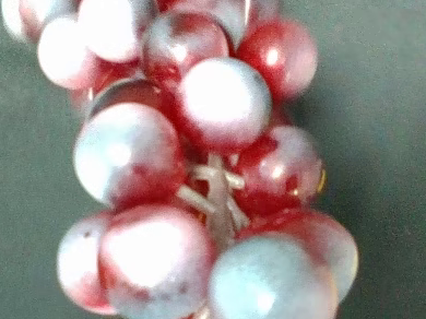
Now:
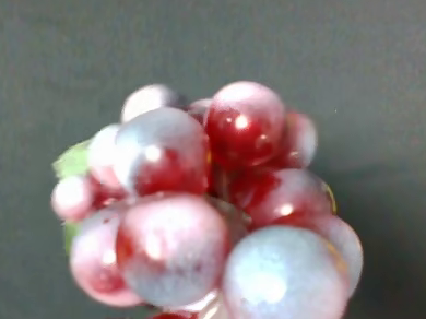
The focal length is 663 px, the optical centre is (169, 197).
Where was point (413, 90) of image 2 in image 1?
out of view
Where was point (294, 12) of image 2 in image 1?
[425, 49]
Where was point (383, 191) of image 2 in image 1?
out of view
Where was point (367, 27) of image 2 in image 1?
out of view
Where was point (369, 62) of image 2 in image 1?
out of view
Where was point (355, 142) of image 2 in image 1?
out of view
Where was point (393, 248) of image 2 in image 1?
out of view
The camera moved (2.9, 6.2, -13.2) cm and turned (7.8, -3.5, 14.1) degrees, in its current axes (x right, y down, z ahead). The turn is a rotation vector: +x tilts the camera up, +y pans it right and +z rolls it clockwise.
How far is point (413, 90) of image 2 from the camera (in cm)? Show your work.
In image 1: out of view, so can't triangulate
Estimated depth ≈ 40.3 cm
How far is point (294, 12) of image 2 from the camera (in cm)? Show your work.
In image 1: (425, 49)
Lens distortion: small
Without the rotation = (425, 49) rotated by (-7.8, 3.5, -14.1) degrees = (432, 76)
Shift in x = 432 − 294 = 138 px
Pixels from centre = 432 − 169 = 263 px
Depth = (focal length × move right − pixels from centre × move ahead) ÷ shift = (663 × 2.9 − 263 × (-13.2)) ÷ 138 = (1922.7 − (-3471.6)) ÷ 138 = 5394.3 ÷ 138 = 39.1 cm
